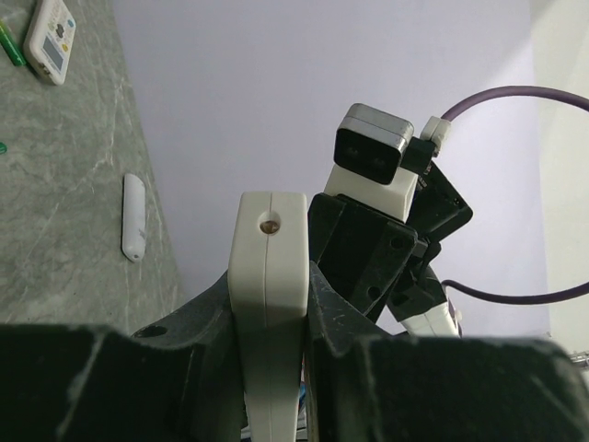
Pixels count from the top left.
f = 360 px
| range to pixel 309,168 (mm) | 777 |
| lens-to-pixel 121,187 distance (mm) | 555 |
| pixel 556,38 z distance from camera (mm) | 817 |
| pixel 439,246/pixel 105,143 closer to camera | pixel 439,246 |
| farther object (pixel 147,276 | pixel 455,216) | pixel 147,276 |
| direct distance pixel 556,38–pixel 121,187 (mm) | 979 |
